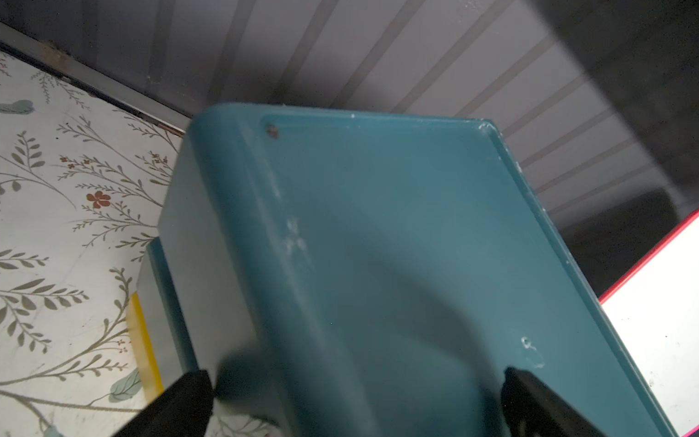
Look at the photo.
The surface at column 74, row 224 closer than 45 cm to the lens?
Yes
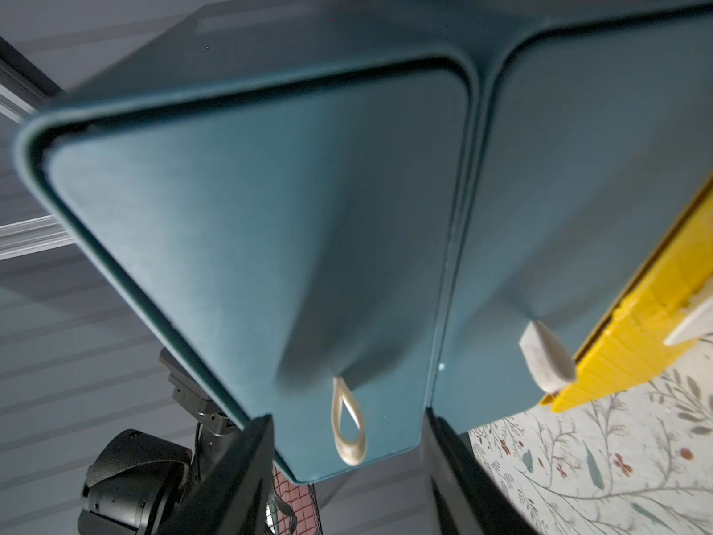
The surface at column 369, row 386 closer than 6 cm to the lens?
No
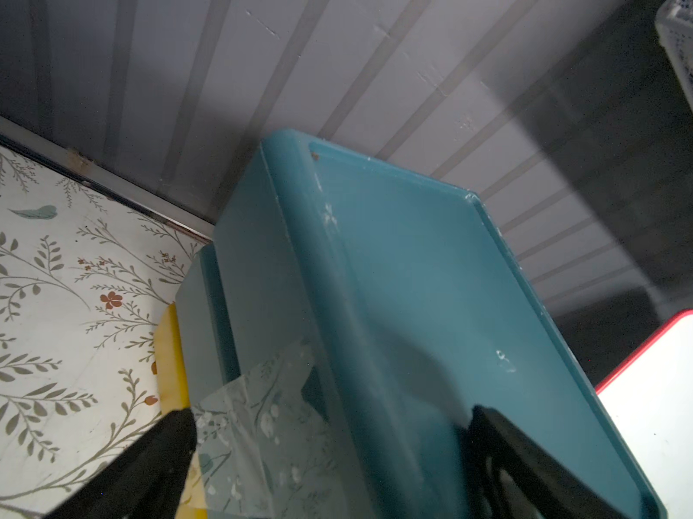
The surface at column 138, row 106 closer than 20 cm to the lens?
No
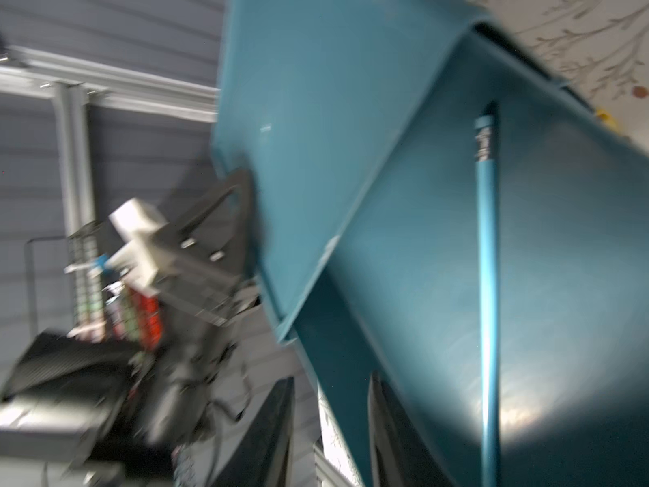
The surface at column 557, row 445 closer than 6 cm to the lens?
No
